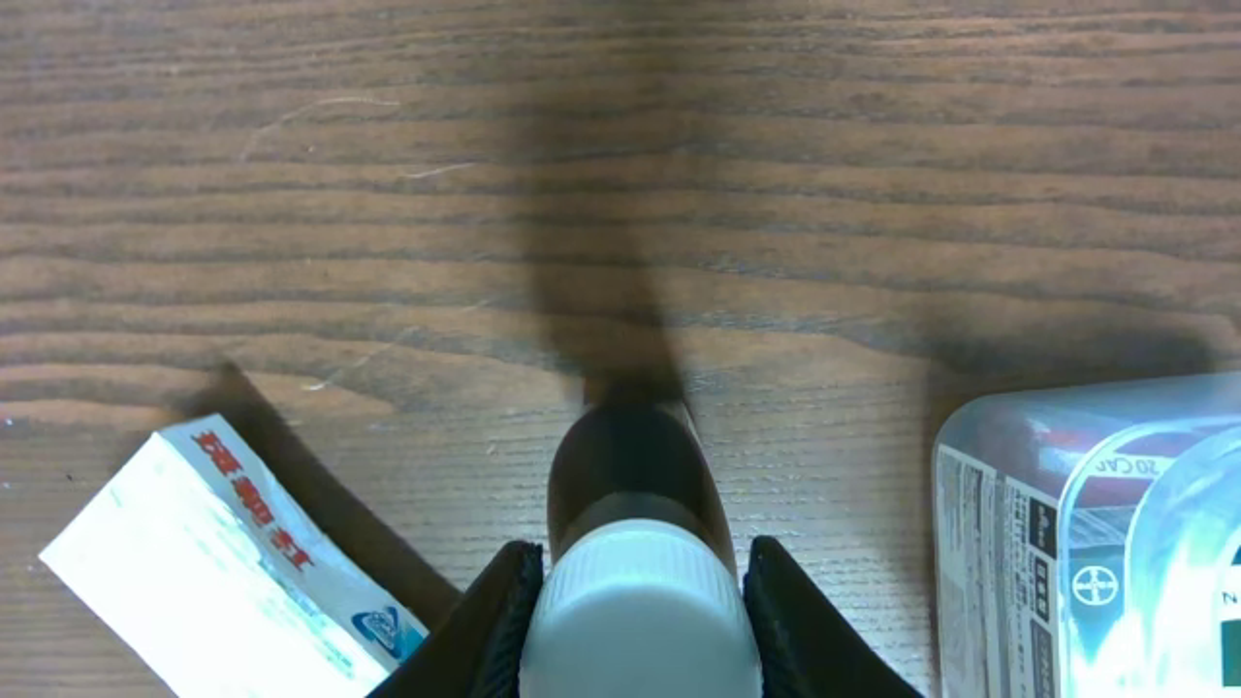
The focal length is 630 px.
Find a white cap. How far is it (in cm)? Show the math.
Pixel: (640, 623)
Opposite edges: (536, 608), (743, 608)
Apparent size = 743 - 536 = 207 px
True size ≈ 2.4 cm
Depth = focal length * true size / apparent size = 630 * 2.4 / 207 = 7.3 cm
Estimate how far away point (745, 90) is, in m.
0.175
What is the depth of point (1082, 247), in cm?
17.4
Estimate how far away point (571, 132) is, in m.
0.178
